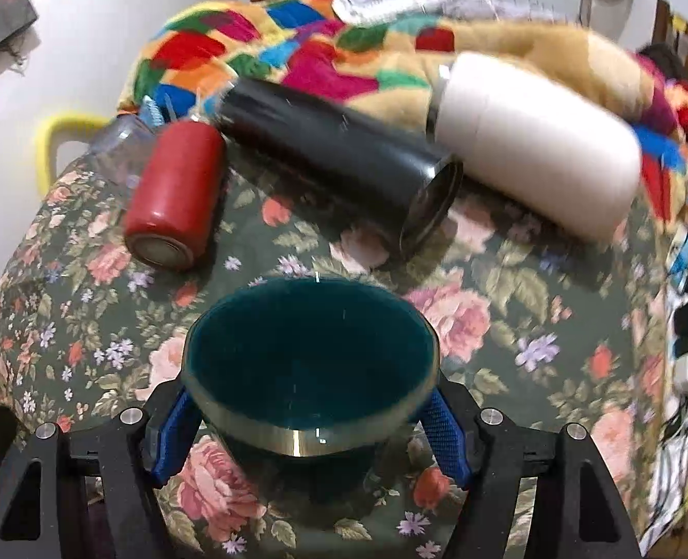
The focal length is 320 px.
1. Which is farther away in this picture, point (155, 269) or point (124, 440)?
point (155, 269)
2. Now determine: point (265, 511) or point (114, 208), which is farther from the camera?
point (114, 208)
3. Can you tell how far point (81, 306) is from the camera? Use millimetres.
209
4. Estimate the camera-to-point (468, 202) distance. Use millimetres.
203
